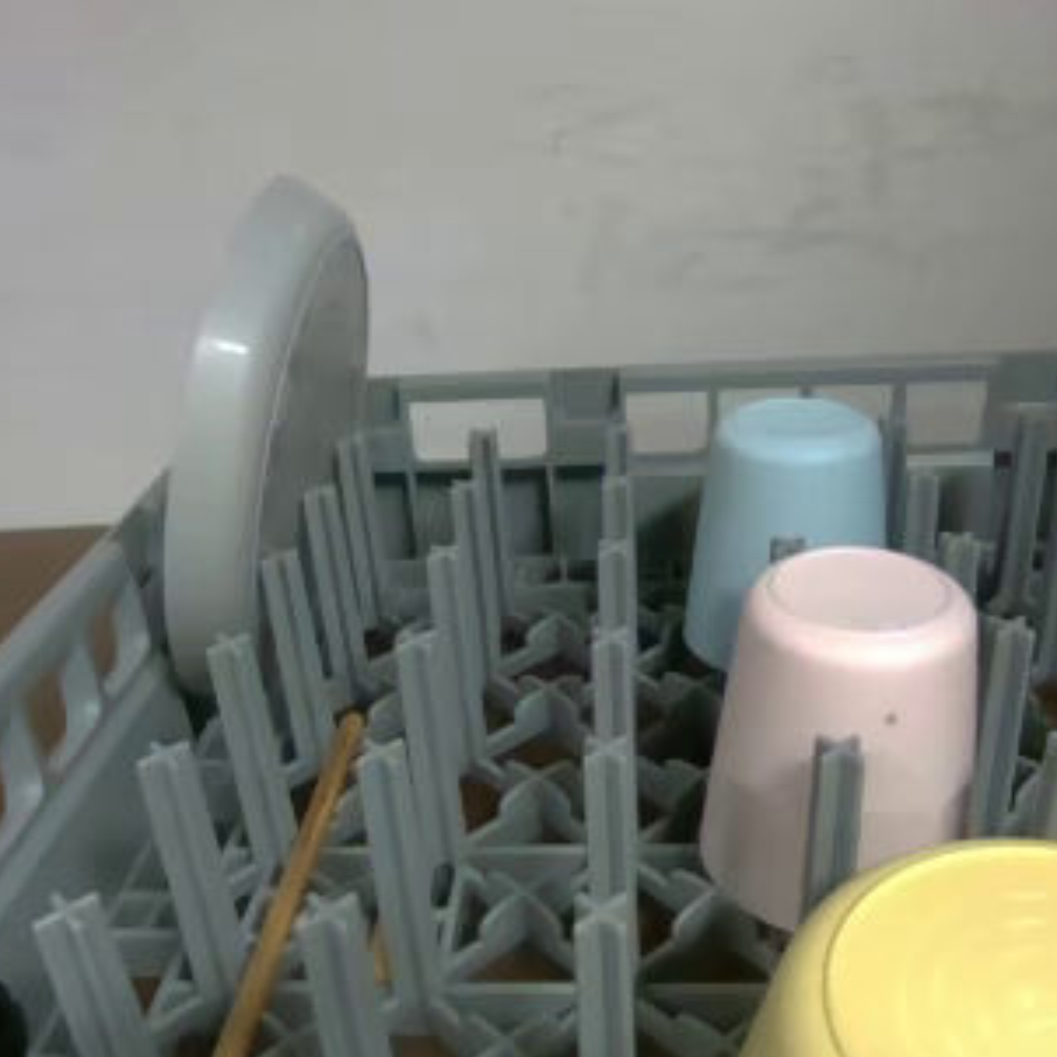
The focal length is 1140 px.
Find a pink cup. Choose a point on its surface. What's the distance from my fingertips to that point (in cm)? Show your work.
Where the fingertips would meet: at (557, 1043), depth ≈ 9.5 cm
Pink cup: at (855, 642), depth ≈ 26.8 cm
Forward = object depth - fingertip depth = 26.8 - 9.5 = 17.3 cm
Right of the fingertips ≈ 7.0 cm
Down from the fingertips ≈ -3.1 cm
Straight-line distance = sqrt(forward^2 + right^2 + down^2) = sqrt(17.3^2 + 7.0^2 + (-3.1)^2) = 18.9 cm
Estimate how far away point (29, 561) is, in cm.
60.0
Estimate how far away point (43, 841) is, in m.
0.303
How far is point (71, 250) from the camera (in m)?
0.571
